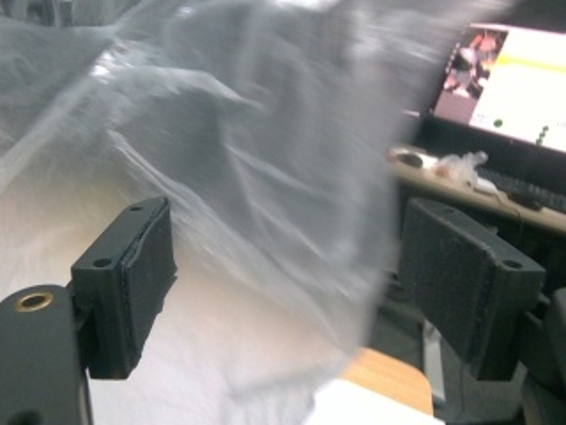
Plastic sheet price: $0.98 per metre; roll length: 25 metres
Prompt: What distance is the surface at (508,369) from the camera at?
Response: 0.08m

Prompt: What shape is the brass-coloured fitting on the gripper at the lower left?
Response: The brass-coloured fitting is a round ring.

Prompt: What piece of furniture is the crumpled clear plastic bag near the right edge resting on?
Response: On the desk

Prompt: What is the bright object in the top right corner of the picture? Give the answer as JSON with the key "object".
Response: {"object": "computer monitor"}

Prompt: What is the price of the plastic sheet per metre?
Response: The plastic sheet costs $0.98 per metre.

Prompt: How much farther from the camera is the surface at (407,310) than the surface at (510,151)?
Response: 0.49m

